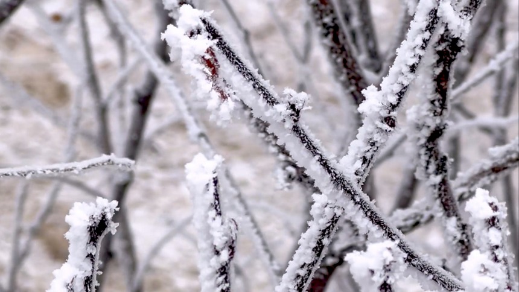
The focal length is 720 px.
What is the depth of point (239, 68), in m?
0.247
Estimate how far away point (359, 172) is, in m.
0.271
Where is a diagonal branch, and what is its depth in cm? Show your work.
Position in the image: (317, 155)
Edge pixels: (182, 8), (448, 290)
Size in the image = √((448 − 182)² + (290 − 8)²) = 388 px
Actual size ≈ 14.0 cm
Distance from the camera = focal length × actual size ÷ size in the image = 720 × 14.0 ÷ 388 = 26.0 cm
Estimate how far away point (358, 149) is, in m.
0.270
